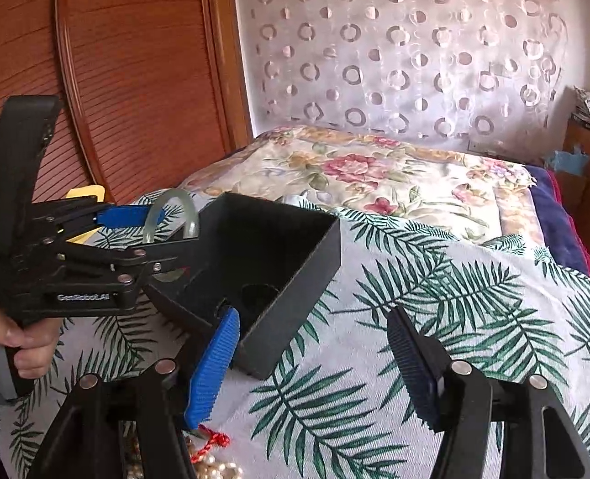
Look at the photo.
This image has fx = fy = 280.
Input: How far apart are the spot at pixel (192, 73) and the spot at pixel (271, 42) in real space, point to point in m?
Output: approx. 1.115 meters
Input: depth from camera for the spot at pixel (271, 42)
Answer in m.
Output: approx. 1.762 meters
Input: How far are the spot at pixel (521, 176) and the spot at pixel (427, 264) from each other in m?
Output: approx. 1.098 meters
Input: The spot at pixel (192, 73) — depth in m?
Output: approx. 1.014 meters
